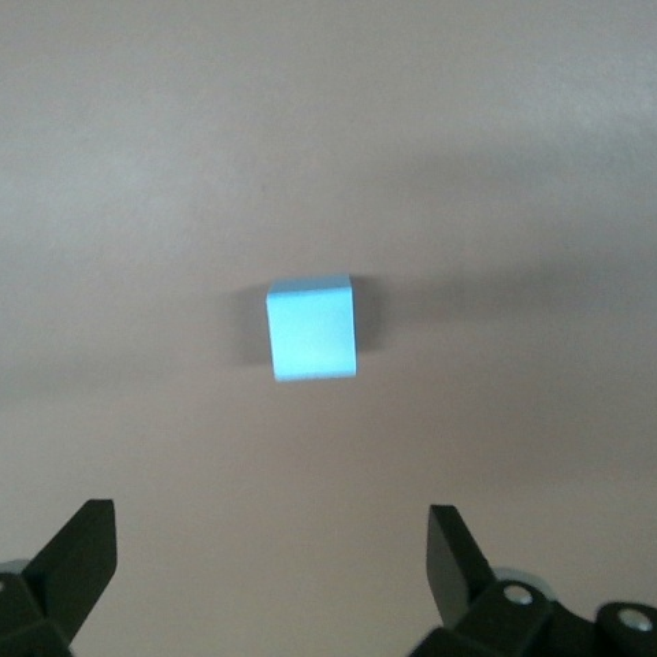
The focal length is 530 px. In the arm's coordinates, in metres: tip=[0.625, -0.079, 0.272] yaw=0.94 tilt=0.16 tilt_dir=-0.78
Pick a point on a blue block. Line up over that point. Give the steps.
Blue block: at (311, 327)
Going straight down, the gripper lands at: (297, 349)
Offset right in the picture ≈ 0.010 m
Offset up in the picture ≈ 0.016 m
Picture right, in the arm's axes = (cos(yaw), sin(yaw)) = (cos(0.94), sin(0.94)) = (0.590, 0.808)
Picture up, in the arm's axes = (-sin(yaw), cos(yaw)) = (-0.808, 0.590)
Move = offset right × picture right + offset up × picture up = 0.010 × (0.590, 0.808) + 0.016 × (-0.808, 0.590) = (-0.007, 0.018) m
Target = tip + move = (0.625, -0.079) + (-0.007, 0.018) = (0.618, -0.061) m
Distance to move = √((-0.007)² + 0.018²) = 0.019 m
Lined up to begin with (within 0.02 m)? 0.019 < 0.02, so yes
